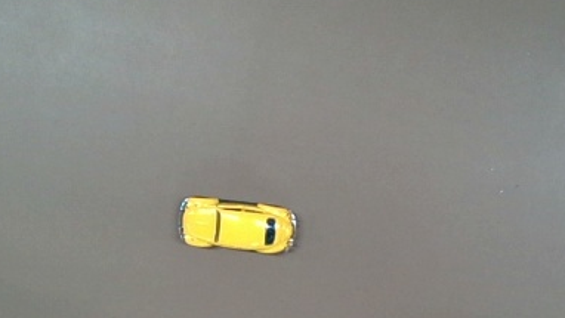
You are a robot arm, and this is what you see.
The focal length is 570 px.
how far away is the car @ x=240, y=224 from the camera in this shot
around 53.2 cm
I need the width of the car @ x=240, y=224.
around 4.5 cm
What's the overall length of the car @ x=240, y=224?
around 10.8 cm
